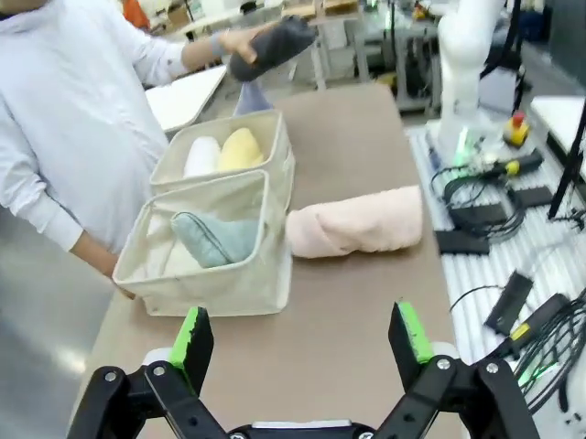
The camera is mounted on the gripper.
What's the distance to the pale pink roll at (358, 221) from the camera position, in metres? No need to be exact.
approximately 0.54 m
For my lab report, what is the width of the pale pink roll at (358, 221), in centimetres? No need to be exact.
approximately 9 cm
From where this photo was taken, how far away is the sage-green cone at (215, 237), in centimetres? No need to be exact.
approximately 48 cm
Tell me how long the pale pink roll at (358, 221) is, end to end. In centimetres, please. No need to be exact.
approximately 24 cm
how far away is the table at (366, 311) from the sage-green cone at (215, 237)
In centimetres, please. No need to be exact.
approximately 26 cm
